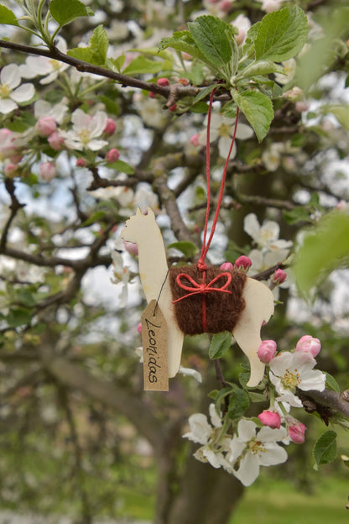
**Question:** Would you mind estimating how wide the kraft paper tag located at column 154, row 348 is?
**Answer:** 1.1 cm

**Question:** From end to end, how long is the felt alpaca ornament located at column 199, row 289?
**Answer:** 14.4 cm

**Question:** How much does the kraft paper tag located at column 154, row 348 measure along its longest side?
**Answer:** 4.4 cm

